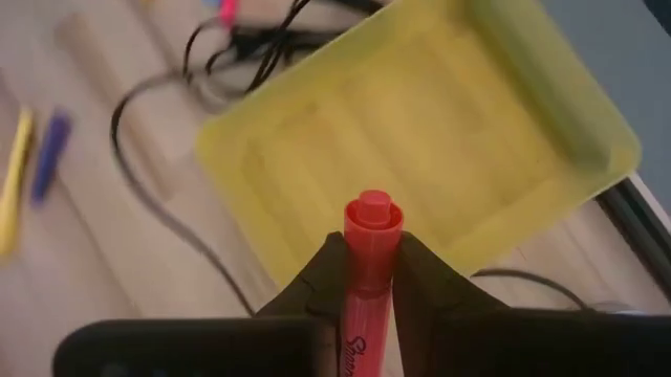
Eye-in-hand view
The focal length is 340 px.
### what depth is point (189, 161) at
30.5 centimeters

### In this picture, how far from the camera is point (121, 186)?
30.6 centimeters

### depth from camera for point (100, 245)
30.4 centimeters

